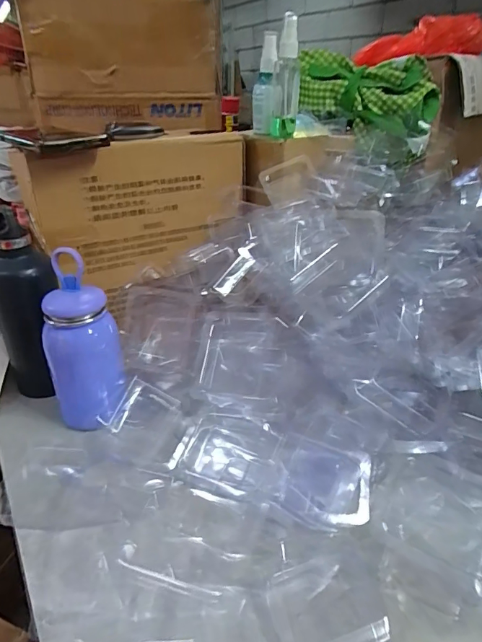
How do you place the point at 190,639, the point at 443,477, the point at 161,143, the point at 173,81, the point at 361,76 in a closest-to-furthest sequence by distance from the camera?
the point at 190,639 < the point at 443,477 < the point at 161,143 < the point at 361,76 < the point at 173,81

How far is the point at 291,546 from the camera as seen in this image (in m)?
0.34

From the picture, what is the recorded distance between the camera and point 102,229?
0.55m

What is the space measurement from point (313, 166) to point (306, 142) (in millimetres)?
34

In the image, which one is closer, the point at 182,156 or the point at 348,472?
the point at 348,472

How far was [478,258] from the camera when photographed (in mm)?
495

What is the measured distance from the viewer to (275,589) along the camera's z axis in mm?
318

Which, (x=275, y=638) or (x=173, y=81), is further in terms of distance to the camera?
(x=173, y=81)

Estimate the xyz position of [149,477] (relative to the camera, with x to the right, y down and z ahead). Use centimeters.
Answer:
(-8.8, 15.0, 40.2)

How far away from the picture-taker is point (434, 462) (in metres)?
0.38

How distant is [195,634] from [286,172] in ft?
1.68

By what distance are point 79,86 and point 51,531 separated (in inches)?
28.47

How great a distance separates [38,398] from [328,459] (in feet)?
1.16

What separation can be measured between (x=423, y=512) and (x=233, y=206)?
1.309 feet

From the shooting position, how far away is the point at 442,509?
14.22 inches

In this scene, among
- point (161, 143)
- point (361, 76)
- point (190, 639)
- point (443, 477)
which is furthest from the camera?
point (361, 76)

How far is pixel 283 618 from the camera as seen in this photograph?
0.30m

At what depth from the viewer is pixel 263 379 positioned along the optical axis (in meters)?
0.46

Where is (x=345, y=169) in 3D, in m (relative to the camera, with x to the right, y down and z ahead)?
(0.143, -0.209, 0.578)

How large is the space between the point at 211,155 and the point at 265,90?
0.385ft

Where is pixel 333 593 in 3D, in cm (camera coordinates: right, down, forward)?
(7.0, 20.5, 31.6)

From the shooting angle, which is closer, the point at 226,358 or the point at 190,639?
the point at 190,639

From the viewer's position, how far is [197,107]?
758mm
